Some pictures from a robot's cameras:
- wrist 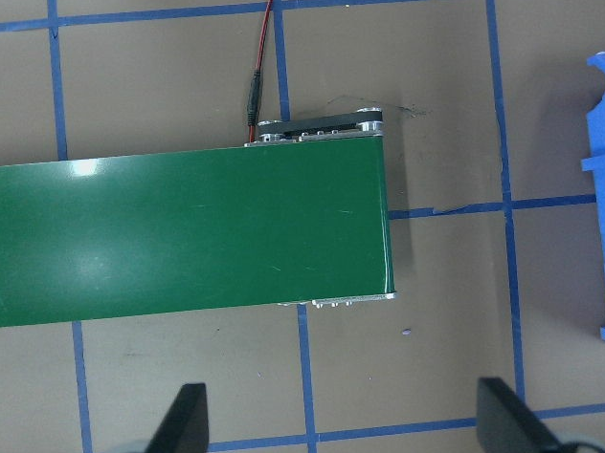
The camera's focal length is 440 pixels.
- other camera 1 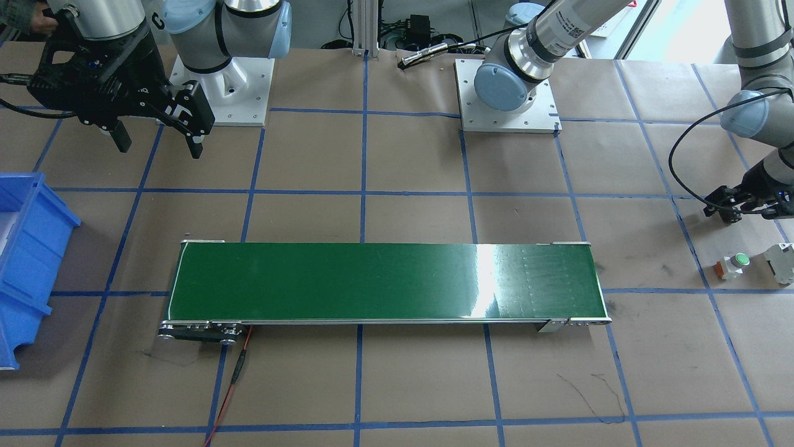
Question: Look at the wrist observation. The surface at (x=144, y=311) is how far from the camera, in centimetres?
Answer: Depth: 41 centimetres.

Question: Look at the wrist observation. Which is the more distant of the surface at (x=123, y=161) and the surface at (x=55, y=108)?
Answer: Farther: the surface at (x=55, y=108)

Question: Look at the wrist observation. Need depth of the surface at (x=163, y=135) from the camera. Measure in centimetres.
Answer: 48 centimetres.

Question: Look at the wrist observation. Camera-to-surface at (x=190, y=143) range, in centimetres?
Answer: 48 centimetres from the camera.

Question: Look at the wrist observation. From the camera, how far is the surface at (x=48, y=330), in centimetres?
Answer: It's roughly 48 centimetres from the lens.

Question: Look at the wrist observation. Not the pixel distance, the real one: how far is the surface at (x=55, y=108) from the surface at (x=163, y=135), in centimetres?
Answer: About 12 centimetres, straight-line.

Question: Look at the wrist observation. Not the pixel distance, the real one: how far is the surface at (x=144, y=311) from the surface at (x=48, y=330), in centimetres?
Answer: ~15 centimetres

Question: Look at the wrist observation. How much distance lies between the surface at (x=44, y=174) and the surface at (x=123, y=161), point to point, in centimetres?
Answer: Around 7 centimetres.

